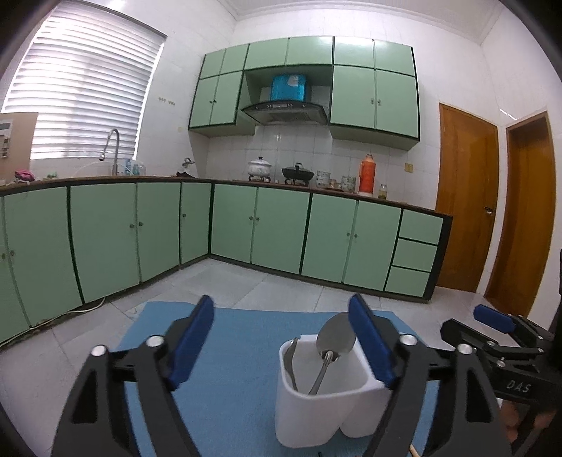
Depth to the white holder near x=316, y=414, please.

Roughly 13 centimetres.

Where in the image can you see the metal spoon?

x=328, y=347

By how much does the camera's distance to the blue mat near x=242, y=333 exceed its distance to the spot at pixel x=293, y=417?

I'd say 22 centimetres.

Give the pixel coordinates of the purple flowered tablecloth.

I don't see a purple flowered tablecloth.

